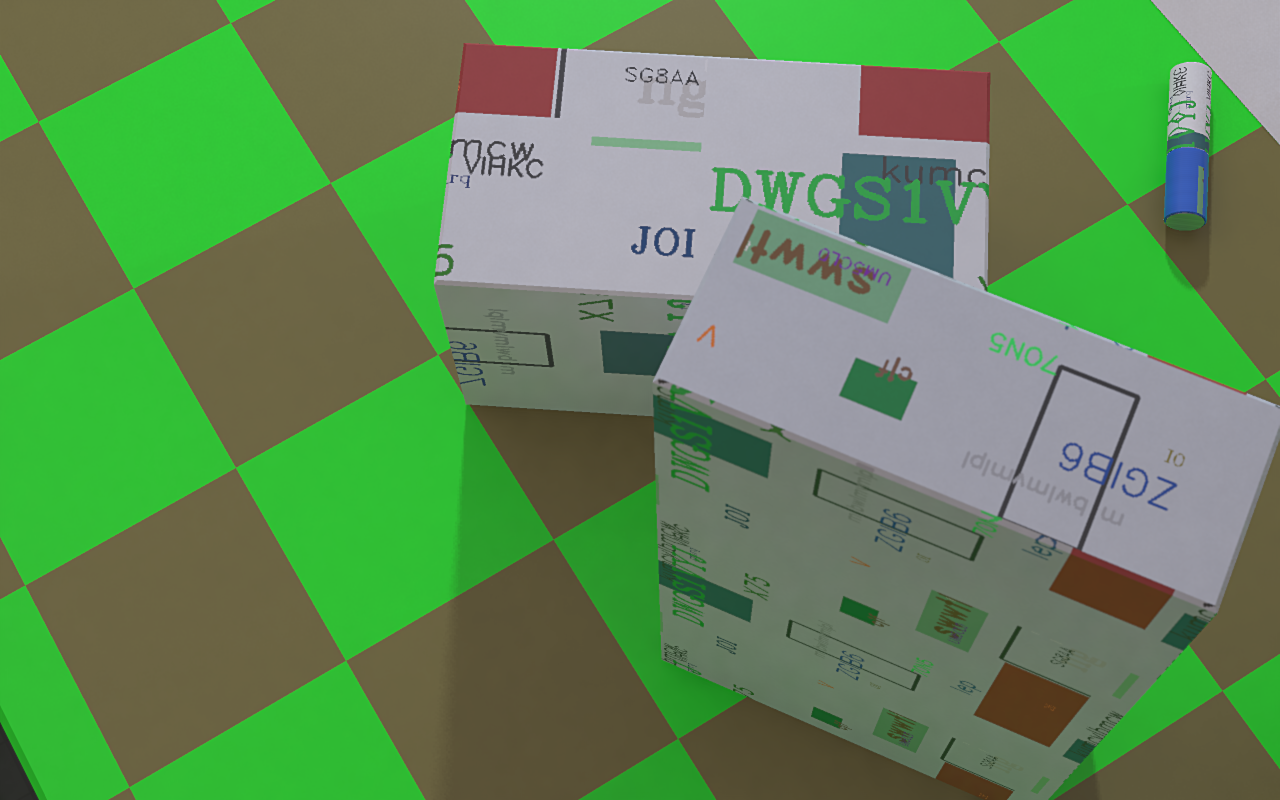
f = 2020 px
Which is nearer in depth, the box at 654,188 or the battery at 1188,146?
Answer:
box
Which is nearer in depth, pixel 1149,532 or pixel 616,255?
Answer:
pixel 1149,532
Which is nearer in depth, pixel 1002,726 or pixel 1268,561?
Answer:
pixel 1002,726
Please tell me the depth of pixel 959,715 as seen from the camera. Answer in inches.
Answer:
16.1
Please determine how far apart pixel 1002,726 and pixel 616,255 are. Answer in inches.
Answer:
5.0
What's the spatial distance between the battery at 1188,146 and the box at 654,188 in inches?
Answer:
6.1
Say the depth of pixel 835,720. Answer in inches.
Answer:
18.0
